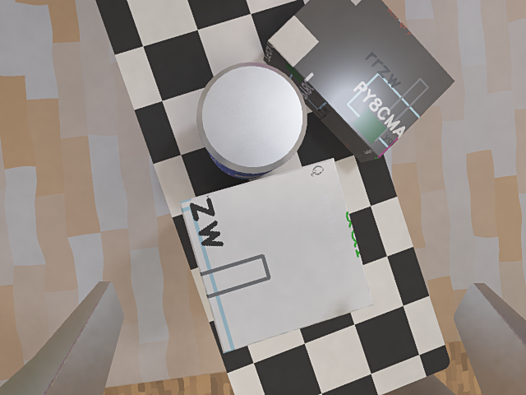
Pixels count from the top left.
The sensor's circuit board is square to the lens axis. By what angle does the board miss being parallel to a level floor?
~5°
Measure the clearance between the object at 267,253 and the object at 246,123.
~0.004 m
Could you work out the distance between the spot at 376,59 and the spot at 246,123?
~0.148 m
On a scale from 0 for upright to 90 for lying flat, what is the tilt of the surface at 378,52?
~90°
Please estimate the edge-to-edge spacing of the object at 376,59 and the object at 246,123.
~0.029 m
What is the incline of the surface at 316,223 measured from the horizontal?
~0°
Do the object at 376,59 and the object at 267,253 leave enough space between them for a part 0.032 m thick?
yes
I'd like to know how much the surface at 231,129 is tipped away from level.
~0°
